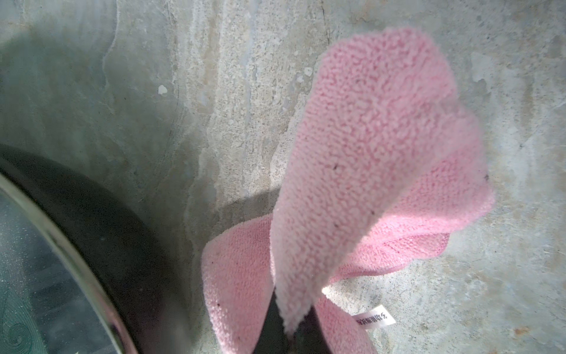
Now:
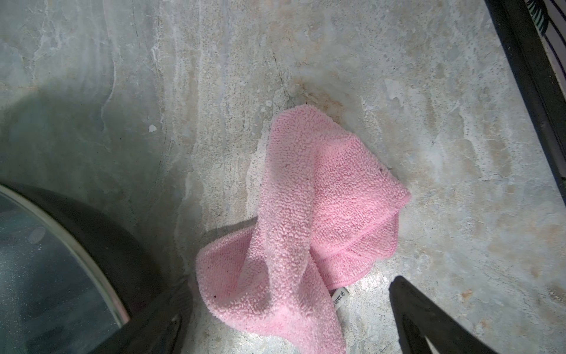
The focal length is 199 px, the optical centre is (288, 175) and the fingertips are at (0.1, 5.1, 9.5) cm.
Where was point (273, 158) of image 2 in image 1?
[314, 146]
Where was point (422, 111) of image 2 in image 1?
[515, 102]
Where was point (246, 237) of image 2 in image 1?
[260, 228]
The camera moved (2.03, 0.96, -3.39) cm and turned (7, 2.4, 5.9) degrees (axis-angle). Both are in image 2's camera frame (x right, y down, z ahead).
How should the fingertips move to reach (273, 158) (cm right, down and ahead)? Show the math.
Same point in image 1: (314, 146)
Lens distortion: small
Without the rotation = (314, 146) rotated by (-7, -2.4, -5.9) degrees = (304, 169)
Parallax in x = 304 − 273 = 31 px
Pixels from centre = 304 − 288 = 16 px
Depth = (focal length × move right − pixels from centre × move ahead) ÷ parallax = (199 × 2.03 − 16 × (-3.39)) ÷ 31 = (403.97 − (-54.24)) ÷ 31 = 458.21 ÷ 31 = 14.8 cm
Right of the camera = (x − centre x) × depth ÷ focal length = (273 − 288) × 14.8 ÷ 199 = -1.1 cm
Down from the camera = (y − centre y) × depth ÷ focal length = (158 − 175) × 14.8 ÷ 199 = -1.3 cm
From the fingertips = (right, down, depth) − fingertips = (-1.1, -1.3, 14.8) − (0.1, 5.1, 9.5) = (-1.2, -6.4, 5.3) cm
Between the fingers? no
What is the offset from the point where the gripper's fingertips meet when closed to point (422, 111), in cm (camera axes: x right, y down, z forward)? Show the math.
Same point in image 1: (515, 102)
Lens distortion: small
Without the rotation = (515, 102) rotated by (-7, -2.4, -5.9) degrees = (481, 111)
Parallax in x = 481 − 422 = 59 px
Pixels from centre = 481 − 288 = 193 px
Depth = (focal length × move right − pixels from centre × move ahead) ÷ parallax = (199 × 2.03 − 193 × (-3.39)) ÷ 59 = (403.97 − (-654.27)) ÷ 59 = 1058.24 ÷ 59 = 17.9 cm
Right of the camera ≈ 12.0 cm
Down from the camera ≈ -5.4 cm
From the fingertips = (right, down, depth) − fingertips = (12.0, -5.4, 17.9) − (0.1, 5.1, 9.5) = (11.9, -10.5, 8.4) cm
Between the fingers? no
